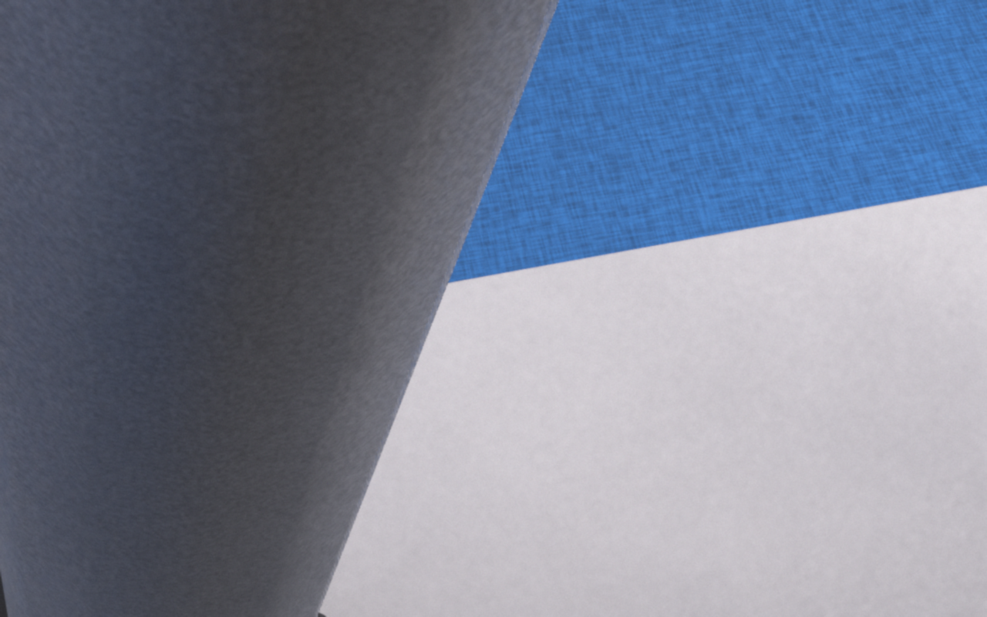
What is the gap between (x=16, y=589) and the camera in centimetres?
25.3

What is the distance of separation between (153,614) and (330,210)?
117mm

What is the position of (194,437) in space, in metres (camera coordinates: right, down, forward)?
(-0.038, 0.017, 0.170)

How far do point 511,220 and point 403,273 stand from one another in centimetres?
157.7

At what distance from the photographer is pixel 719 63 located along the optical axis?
6.107 feet

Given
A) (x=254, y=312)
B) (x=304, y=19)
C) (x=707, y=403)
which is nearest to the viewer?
(x=304, y=19)

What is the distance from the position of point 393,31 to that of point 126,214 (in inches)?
1.43

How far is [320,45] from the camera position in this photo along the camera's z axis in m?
0.112

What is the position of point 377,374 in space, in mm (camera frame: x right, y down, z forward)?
(-16, 9, 177)

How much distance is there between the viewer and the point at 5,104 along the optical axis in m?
0.126

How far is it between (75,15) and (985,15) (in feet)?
6.506

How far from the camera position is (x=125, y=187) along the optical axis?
128 millimetres

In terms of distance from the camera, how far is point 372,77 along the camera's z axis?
0.387 ft

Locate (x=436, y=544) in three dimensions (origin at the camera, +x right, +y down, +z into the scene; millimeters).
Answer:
(-23, 94, 529)

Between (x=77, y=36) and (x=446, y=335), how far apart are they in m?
0.467

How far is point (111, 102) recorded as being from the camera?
0.388ft

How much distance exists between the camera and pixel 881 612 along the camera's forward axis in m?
0.514

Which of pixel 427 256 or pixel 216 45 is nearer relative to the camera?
pixel 216 45

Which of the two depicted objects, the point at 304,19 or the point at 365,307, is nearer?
the point at 304,19

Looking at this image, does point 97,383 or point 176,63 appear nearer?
point 176,63

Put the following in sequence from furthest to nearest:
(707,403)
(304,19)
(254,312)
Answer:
(707,403) > (254,312) > (304,19)

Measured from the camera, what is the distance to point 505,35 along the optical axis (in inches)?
4.96

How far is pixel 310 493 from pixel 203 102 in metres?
0.093
